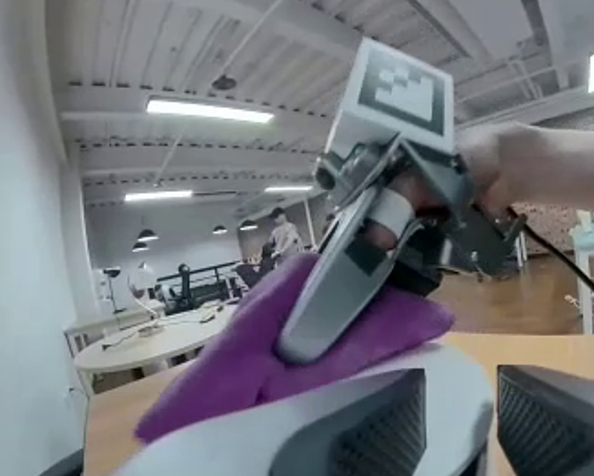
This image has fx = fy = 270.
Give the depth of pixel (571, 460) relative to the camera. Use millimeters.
41 mm.
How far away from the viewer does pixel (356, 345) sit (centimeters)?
13.7 cm.
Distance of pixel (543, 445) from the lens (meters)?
0.055 m.
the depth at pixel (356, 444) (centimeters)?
7.1 cm.
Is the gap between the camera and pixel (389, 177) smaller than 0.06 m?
No.
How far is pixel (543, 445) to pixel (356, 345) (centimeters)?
9.8 cm.
